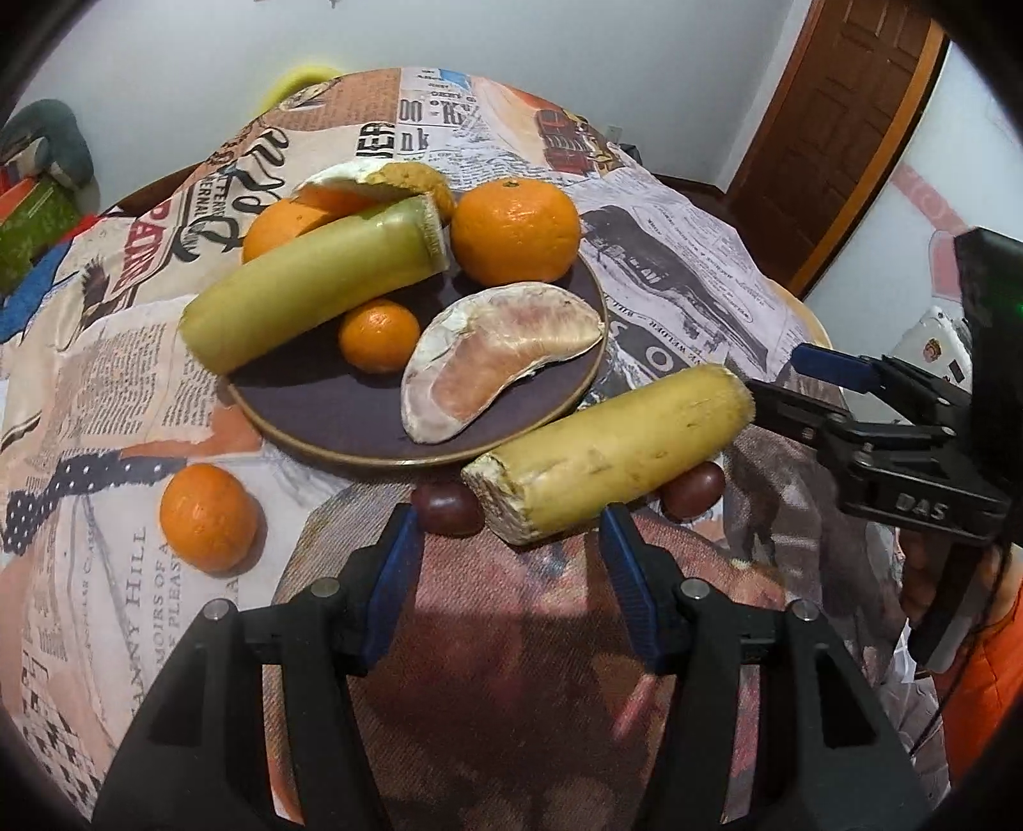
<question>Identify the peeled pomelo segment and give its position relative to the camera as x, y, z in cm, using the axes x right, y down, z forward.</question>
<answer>-0.5, -2.2, 15.8</answer>
